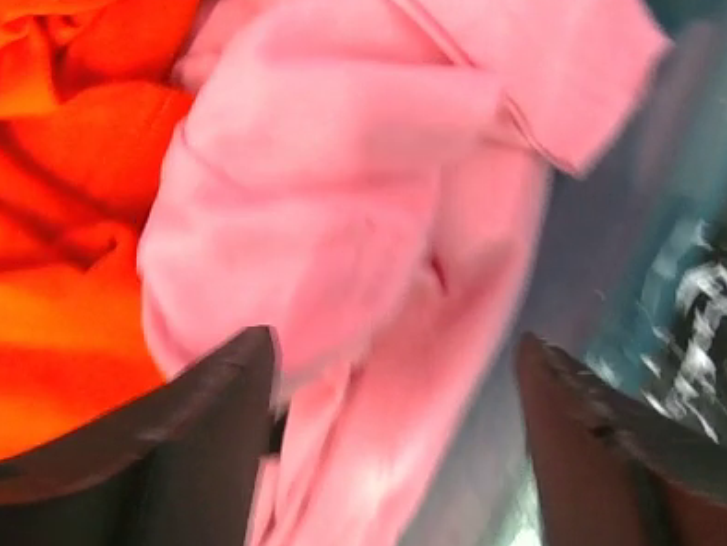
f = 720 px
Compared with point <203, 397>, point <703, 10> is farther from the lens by 11 cm.
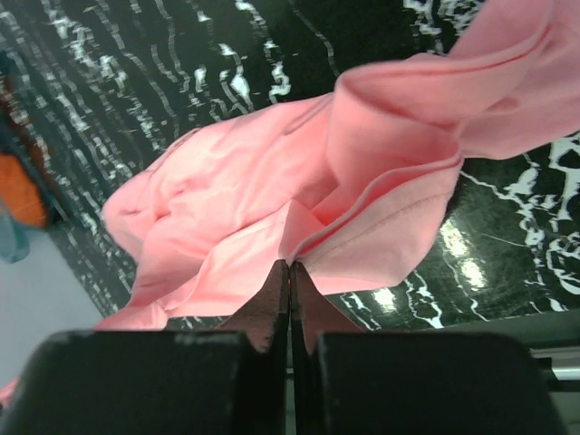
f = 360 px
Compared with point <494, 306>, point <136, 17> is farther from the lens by 8 cm.
